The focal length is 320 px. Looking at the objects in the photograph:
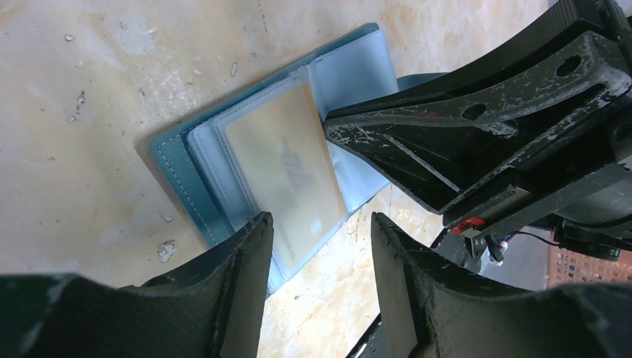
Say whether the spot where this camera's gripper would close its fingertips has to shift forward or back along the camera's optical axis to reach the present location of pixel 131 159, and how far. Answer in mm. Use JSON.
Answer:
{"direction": "back", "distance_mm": 27}

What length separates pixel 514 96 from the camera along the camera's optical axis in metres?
0.118

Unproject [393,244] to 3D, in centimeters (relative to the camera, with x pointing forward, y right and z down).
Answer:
(10.4, 2.3, 2.1)

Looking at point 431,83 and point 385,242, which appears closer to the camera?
point 385,242

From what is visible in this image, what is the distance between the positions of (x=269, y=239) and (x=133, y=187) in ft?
0.186

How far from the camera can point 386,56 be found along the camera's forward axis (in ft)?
0.688

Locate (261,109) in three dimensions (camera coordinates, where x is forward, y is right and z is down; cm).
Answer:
(15.0, -2.8, -3.2)

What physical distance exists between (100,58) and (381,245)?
0.393 ft

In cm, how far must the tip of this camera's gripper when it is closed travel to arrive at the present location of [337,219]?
5.1

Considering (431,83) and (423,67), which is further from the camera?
(423,67)

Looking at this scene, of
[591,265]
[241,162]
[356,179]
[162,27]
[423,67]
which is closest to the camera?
[162,27]

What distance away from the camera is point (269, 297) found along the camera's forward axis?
0.597 feet

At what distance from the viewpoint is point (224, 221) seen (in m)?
0.149

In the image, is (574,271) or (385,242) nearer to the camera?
(385,242)

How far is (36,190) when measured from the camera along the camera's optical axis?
0.104 m

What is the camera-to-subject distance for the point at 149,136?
0.125 metres

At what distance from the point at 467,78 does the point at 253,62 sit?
0.321ft

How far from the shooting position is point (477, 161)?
0.502 ft

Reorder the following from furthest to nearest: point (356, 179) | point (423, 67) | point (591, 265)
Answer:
point (591, 265) > point (423, 67) > point (356, 179)

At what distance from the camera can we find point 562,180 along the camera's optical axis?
12.5cm

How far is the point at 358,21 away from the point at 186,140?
0.425 ft

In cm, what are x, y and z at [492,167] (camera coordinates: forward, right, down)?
(14.0, 7.5, -0.5)

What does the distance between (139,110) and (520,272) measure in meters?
0.671

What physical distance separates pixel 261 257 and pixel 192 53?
3.44 inches

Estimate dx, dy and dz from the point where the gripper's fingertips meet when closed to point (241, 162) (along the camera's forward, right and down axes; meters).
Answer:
(-0.003, -0.036, -0.027)

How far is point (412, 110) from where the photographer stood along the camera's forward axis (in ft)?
0.486

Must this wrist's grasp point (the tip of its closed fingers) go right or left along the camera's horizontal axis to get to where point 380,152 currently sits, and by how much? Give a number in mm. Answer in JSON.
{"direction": "right", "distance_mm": 32}
